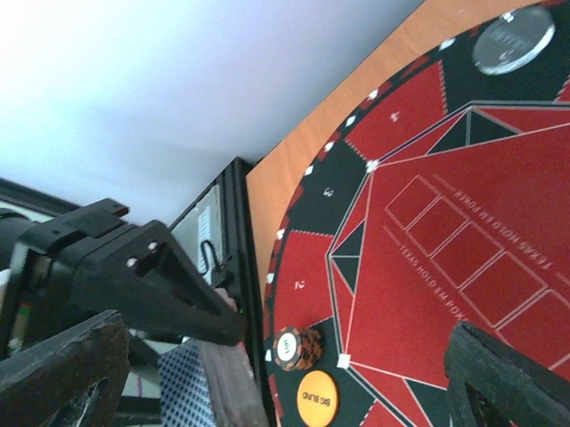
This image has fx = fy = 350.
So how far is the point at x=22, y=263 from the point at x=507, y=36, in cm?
about 40.3 cm
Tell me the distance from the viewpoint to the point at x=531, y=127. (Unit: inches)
about 10.9 in
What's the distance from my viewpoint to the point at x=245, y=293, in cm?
about 46.9 cm
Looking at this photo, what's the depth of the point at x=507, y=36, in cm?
about 31.7 cm
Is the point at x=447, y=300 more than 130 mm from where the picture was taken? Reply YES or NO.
YES
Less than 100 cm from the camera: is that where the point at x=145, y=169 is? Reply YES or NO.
YES
